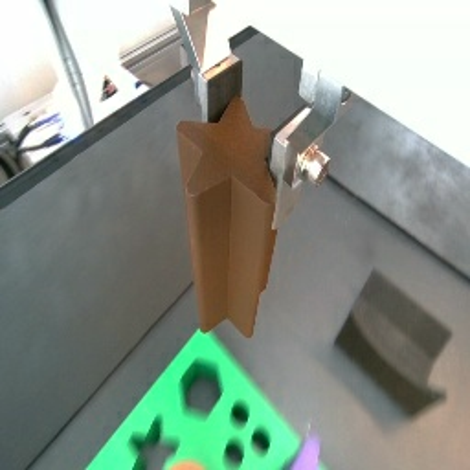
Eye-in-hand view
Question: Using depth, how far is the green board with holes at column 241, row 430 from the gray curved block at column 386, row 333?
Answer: Approx. 249 millimetres

